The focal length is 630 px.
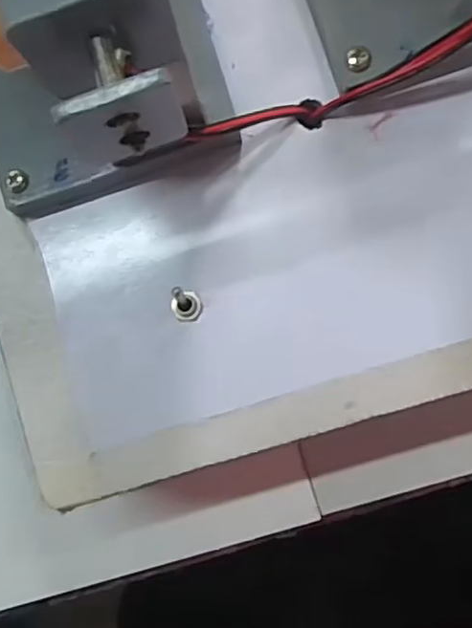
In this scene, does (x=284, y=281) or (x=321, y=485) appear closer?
(x=284, y=281)

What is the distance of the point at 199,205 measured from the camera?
0.180 meters

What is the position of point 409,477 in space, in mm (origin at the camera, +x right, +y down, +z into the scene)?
(64, 60, 241)

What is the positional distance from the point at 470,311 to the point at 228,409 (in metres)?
0.069

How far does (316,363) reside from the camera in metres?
0.175

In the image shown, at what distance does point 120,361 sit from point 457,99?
4.64 inches

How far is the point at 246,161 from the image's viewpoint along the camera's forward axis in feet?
0.592

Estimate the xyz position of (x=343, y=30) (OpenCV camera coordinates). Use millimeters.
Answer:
(29, -77, 173)

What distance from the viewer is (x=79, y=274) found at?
0.179 meters

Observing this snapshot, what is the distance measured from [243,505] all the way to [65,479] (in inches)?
3.45

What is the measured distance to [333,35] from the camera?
0.572 feet

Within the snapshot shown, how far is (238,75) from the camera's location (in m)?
0.181

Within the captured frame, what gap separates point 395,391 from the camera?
17.3 centimetres

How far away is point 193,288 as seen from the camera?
17.8cm

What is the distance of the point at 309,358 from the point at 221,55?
9.0 centimetres

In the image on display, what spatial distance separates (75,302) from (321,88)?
0.304 feet

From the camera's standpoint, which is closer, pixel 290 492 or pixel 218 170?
pixel 218 170

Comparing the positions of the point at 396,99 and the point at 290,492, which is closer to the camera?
the point at 396,99

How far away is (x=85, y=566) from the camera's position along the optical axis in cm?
24.6

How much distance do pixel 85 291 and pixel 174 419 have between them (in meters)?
0.044

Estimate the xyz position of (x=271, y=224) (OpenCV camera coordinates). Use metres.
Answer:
(0.010, -0.025, 0.179)
